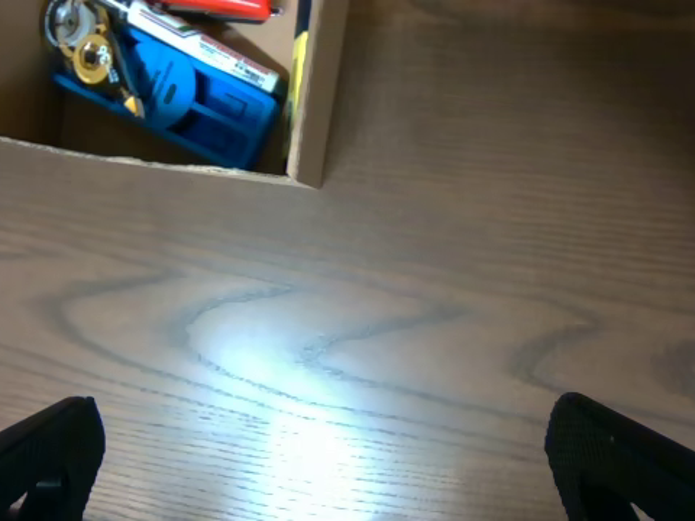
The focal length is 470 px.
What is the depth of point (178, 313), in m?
0.331
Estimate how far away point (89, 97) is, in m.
0.291
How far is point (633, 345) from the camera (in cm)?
30.0
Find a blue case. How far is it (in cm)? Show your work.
Location: (212, 113)
Edge pixels: (151, 127), (187, 55)
Span in pixels = sqrt((187 - 151)^2 + (127 - 55)^2) = 80 px
Real span: about 4.9 cm
Distance = focal length * real span / span in pixels = 470 * 4.9 / 80 = 28.8 cm
